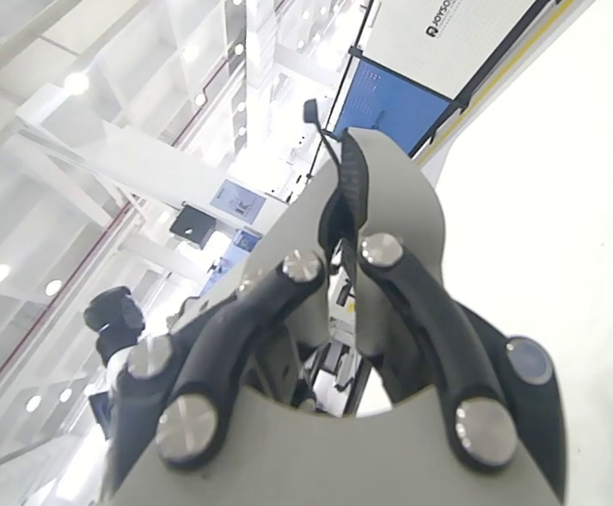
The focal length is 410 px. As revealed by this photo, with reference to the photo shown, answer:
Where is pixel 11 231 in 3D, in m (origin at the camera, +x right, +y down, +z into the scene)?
(-4.683, -0.485, 6.895)

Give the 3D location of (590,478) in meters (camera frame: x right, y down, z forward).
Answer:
(0.139, 0.105, 0.201)

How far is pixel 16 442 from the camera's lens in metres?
8.71

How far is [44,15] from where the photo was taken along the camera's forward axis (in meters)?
5.18

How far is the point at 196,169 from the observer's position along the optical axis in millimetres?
5232

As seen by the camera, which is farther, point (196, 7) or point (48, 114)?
point (196, 7)

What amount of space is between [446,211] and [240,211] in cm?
465.1

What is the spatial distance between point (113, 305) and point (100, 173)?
4622 mm

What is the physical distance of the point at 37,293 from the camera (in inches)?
317.34

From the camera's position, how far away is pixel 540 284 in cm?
28.2

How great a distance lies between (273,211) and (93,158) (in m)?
2.63

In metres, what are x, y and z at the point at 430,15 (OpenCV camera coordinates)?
(0.816, -1.522, 2.132)

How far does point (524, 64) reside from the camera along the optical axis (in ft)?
6.05

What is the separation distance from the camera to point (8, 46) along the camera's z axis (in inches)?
201.65

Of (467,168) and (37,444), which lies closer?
(467,168)

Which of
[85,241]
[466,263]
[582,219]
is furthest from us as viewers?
[85,241]

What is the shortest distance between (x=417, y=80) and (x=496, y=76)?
60.3cm

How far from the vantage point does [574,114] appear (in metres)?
0.30

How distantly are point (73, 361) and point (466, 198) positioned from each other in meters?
9.99

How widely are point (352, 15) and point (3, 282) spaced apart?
814.6 centimetres

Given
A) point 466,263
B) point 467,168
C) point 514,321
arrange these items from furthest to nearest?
point 467,168 > point 466,263 > point 514,321

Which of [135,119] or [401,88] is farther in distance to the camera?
[135,119]

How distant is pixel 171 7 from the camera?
6.17 m
